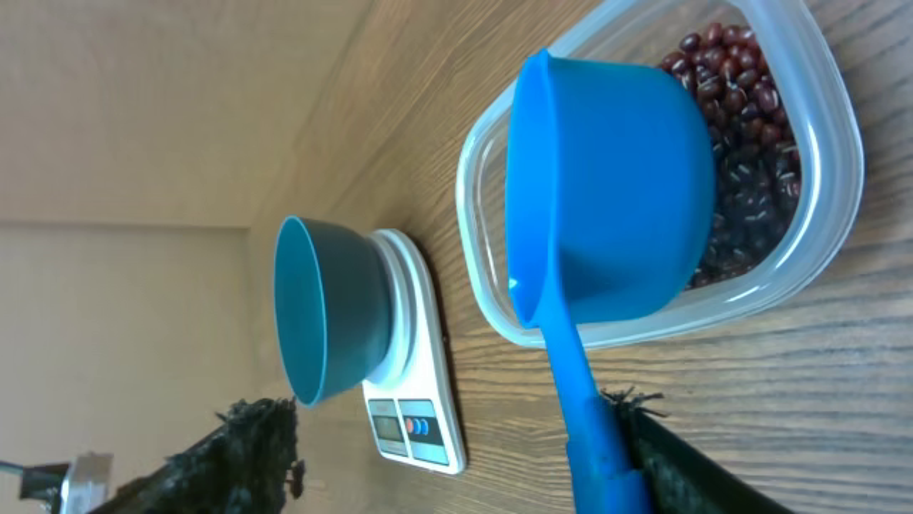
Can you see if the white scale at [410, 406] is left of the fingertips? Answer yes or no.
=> Yes.
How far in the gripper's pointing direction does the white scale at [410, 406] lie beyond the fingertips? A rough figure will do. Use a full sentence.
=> The forward offset of the white scale at [410, 406] from the gripper's fingertips along the gripper's axis is 10 in.
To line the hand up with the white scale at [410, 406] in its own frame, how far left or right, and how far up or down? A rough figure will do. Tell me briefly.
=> Go 2 in to the left and 9 in down.
